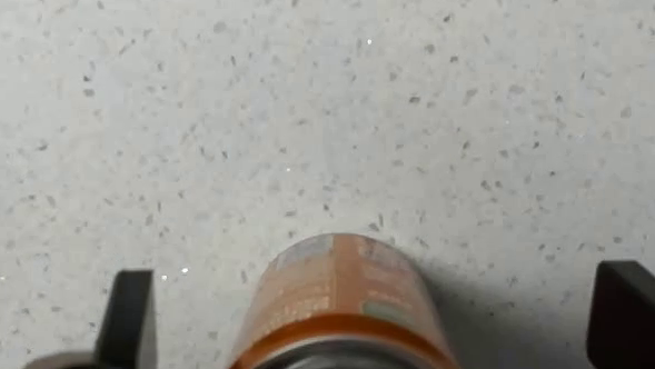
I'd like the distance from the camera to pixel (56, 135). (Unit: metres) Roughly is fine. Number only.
0.26

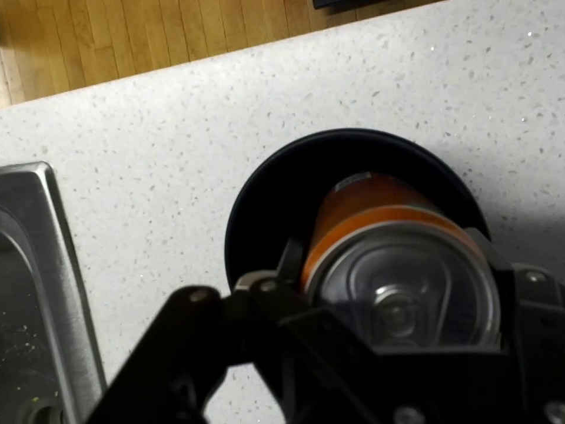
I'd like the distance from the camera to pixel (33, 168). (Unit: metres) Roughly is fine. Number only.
0.31

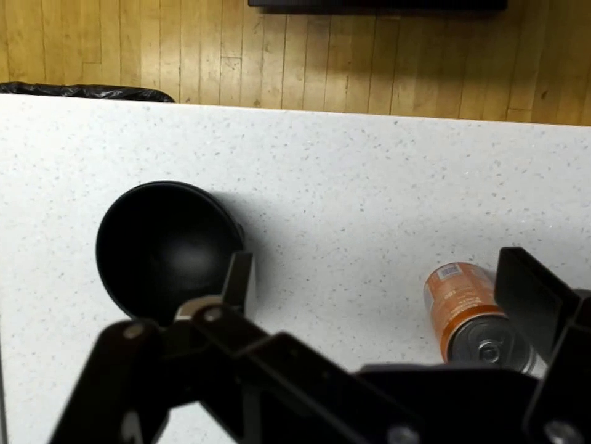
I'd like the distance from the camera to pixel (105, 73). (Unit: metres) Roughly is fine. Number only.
1.32

